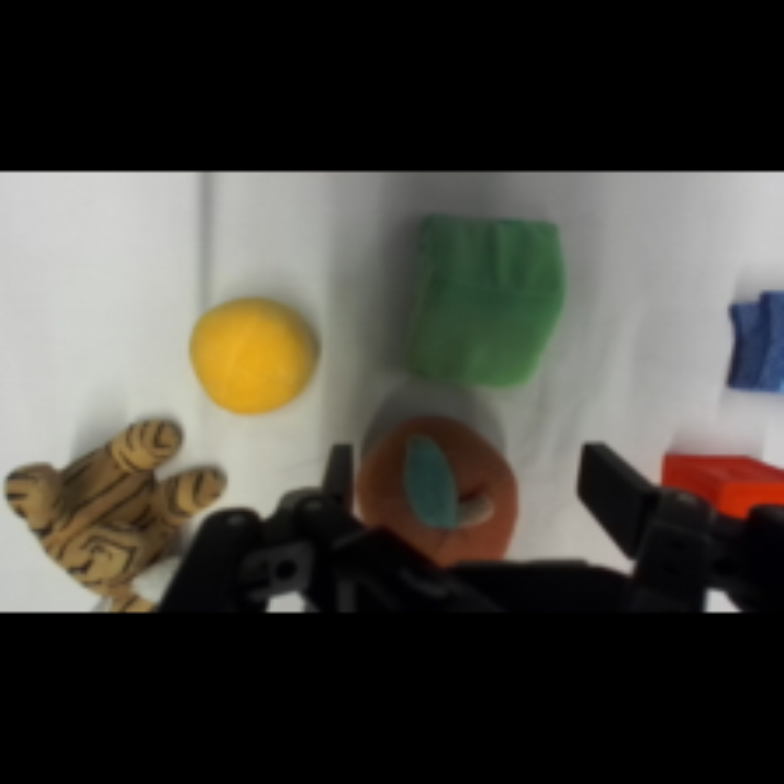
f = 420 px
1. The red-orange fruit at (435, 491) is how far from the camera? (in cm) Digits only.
20.9
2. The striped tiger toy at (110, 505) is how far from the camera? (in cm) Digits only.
25.0
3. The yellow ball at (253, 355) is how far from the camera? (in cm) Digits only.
21.6
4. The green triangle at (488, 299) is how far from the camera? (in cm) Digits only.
22.6
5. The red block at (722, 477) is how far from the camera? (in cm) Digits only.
23.9
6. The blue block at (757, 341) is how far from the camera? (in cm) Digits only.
25.5
